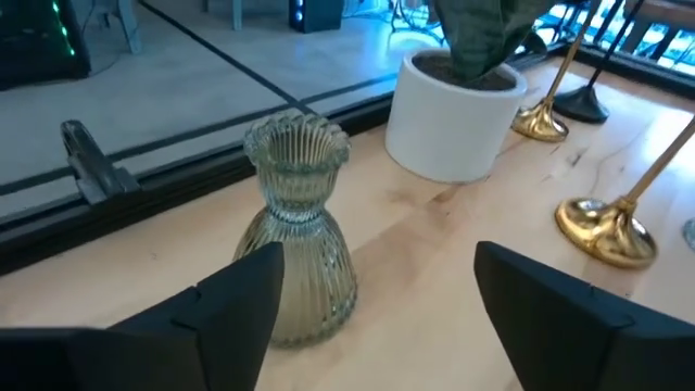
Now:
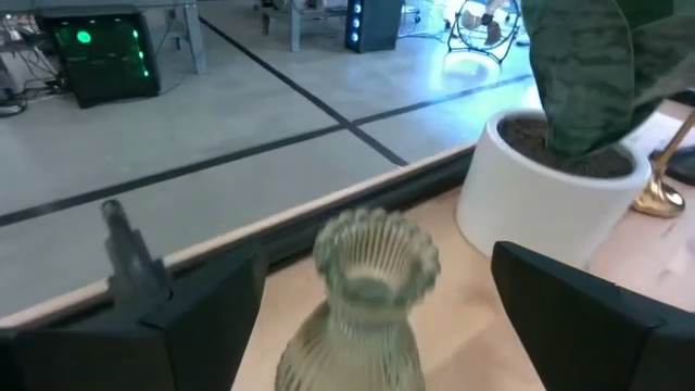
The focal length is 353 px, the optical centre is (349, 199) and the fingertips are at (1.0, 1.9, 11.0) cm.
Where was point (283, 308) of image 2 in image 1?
[226, 224]
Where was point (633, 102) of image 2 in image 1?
[505, 27]
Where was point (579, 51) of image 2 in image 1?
out of view
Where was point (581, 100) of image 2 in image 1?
[467, 25]
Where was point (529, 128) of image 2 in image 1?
[439, 62]
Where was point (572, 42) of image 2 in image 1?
out of view
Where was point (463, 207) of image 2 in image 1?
[389, 134]
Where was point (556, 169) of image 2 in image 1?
[456, 85]
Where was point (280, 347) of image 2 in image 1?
[230, 253]
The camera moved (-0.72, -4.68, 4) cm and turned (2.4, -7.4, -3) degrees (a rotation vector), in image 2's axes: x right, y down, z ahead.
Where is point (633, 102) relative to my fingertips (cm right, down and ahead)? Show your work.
Match in image 1: (505, 27)
Lens distortion: small
Corrected for the turn = (505, 27) rotated by (-2.4, 7.4, 3) degrees = (568, 44)
Shift in x = 568 − 633 = -65 px
Pixels from centre = 568 − 349 = 219 px
Depth = (focal length × move right − pixels from centre × move ahead) ÷ shift = (353 × (-0.72) − 219 × 4) ÷ (-65) = (-254.16 − 876) ÷ (-65) = -1130.16 ÷ (-65) = 17.4 cm
Right of the camera ≈ 14.2 cm
Down from the camera ≈ -4.8 cm
Offset = (right, down, depth) − fingertips = (14.2, -4.8, 17.4) − (1.0, 1.9, 11.0) = (13.2, -6.7, 6.4) cm
Between the fingers? no
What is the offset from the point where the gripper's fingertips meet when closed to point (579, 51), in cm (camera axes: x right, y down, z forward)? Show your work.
Match in image 1: out of view, so can't triangulate
Depth ≈ 16.1 cm
Right of the camera = (x − centre x) × depth ÷ focal length = (579 − 349) × 16.1 ÷ 353 = 10.5 cm
Down from the camera = (y − centre y) × depth ÷ focal length = (51 − 199) × 16.1 ÷ 353 = -6.8 cm
Offset = (right, down, depth) − fingertips = (10.5, -6.8, 16.1) − (1.0, 1.9, 11.0) = (9.5, -8.7, 5.1) cm
Between the fingers? no
